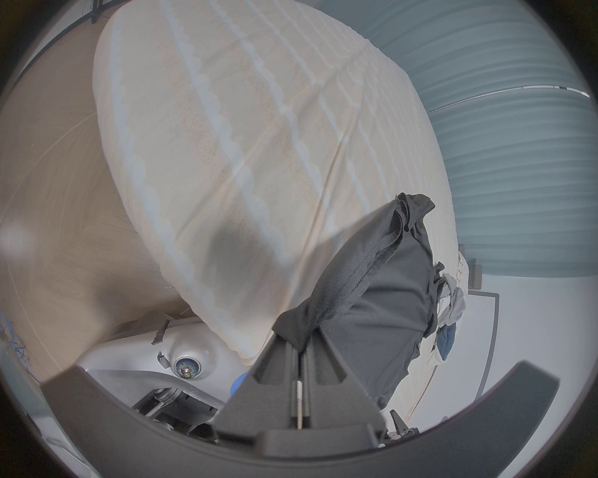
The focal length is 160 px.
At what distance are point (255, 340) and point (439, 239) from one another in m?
0.699

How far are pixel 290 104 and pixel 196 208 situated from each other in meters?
0.145

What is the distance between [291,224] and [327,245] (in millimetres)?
47

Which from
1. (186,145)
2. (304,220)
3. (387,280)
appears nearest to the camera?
(186,145)

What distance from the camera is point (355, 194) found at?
0.196m

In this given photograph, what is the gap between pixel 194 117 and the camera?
9.6 centimetres

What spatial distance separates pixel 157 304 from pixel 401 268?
1.972ft

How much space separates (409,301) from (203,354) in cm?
43.2

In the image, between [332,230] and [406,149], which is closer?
[332,230]

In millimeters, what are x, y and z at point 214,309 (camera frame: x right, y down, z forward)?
(-67, 56, 113)

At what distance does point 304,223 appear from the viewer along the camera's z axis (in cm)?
15.3

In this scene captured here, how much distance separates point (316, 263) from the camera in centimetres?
15.9

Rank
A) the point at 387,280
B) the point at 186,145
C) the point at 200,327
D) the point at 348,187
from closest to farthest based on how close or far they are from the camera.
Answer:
the point at 186,145
the point at 348,187
the point at 387,280
the point at 200,327

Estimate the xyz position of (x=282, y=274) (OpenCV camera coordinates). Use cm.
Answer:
(-1.4, 3.1, 14.0)

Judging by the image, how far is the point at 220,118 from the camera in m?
0.108

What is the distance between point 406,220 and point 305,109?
9.46 inches

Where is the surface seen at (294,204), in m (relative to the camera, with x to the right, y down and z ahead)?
(-0.004, -0.032, 0.148)

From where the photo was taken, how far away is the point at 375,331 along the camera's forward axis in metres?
0.227

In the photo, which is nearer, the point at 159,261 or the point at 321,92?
the point at 159,261

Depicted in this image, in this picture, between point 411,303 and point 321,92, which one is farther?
point 411,303

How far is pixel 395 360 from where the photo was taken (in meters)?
0.288

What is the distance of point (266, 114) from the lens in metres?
0.130

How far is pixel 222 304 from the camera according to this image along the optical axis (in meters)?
0.115
